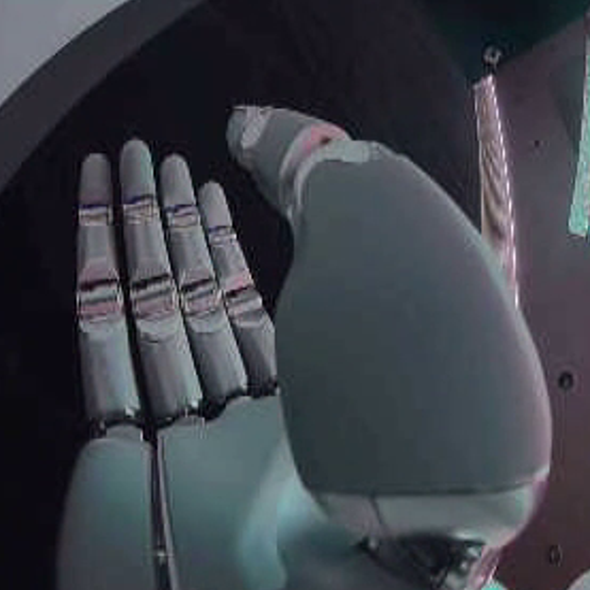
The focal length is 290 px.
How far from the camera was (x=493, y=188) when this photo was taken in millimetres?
1950

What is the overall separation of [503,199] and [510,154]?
36.3cm

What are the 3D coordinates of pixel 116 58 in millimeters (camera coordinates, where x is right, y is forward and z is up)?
(-203, 233, 198)

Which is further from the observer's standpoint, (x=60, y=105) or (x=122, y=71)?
(x=122, y=71)

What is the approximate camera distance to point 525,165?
5.617 feet

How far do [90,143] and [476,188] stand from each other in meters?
2.503

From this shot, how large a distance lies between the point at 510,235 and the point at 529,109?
1007 mm

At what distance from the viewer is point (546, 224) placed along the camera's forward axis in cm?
148.8

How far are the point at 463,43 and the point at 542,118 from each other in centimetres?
110.4

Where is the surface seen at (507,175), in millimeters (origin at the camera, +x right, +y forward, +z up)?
(1739, 1842, 703)

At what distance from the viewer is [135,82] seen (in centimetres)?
27.3

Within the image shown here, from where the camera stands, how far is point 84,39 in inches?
6.59

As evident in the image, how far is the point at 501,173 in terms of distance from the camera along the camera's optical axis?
190.0cm

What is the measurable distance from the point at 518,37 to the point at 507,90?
1.736ft

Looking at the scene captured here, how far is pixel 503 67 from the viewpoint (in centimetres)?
204.2

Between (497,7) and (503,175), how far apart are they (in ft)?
4.751

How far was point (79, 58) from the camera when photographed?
7.06 inches

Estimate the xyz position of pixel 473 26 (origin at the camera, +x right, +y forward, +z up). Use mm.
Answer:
(1817, 1962, 2066)

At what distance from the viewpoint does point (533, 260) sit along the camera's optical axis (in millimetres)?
1534
